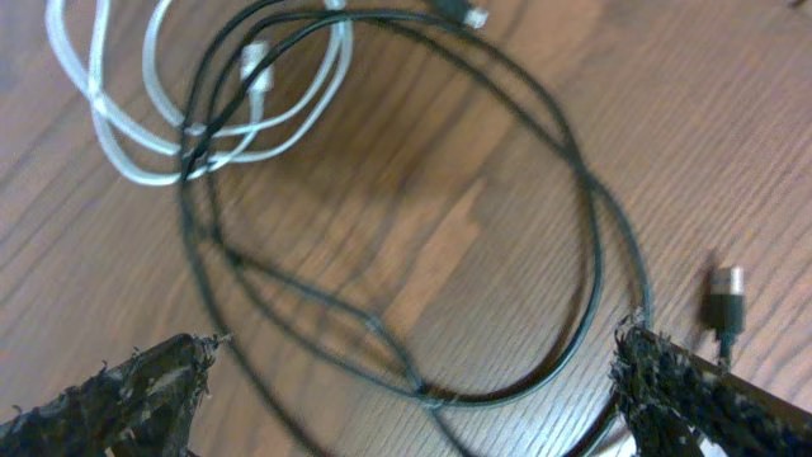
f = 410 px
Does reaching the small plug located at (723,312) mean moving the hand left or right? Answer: right
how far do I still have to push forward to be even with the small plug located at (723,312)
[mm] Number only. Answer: 86
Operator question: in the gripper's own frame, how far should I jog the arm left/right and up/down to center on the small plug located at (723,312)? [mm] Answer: 150 to the right and 45 down
